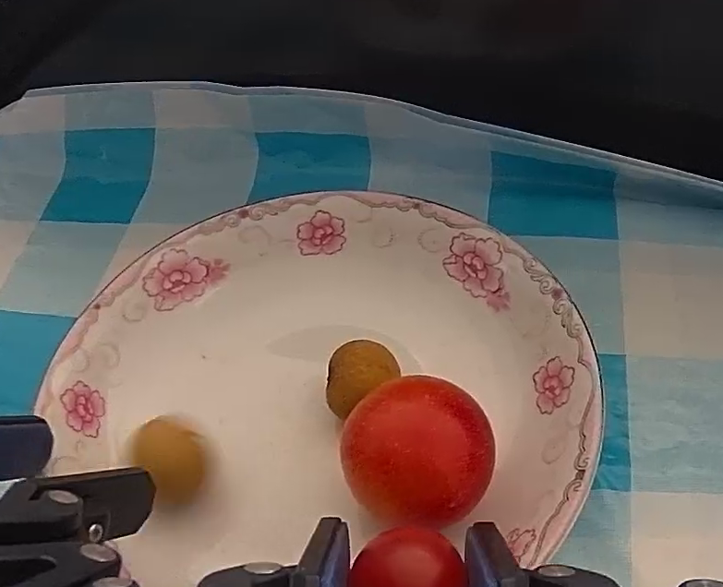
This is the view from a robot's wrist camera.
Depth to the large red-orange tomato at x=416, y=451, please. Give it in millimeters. 179 mm
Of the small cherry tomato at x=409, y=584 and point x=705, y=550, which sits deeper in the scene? Point x=705, y=550
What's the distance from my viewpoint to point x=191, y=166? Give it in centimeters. 33.7 cm
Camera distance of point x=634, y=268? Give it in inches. 10.4 in
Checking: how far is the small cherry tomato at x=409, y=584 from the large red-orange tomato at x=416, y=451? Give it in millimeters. 56 mm
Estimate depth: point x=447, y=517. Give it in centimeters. 17.9 cm
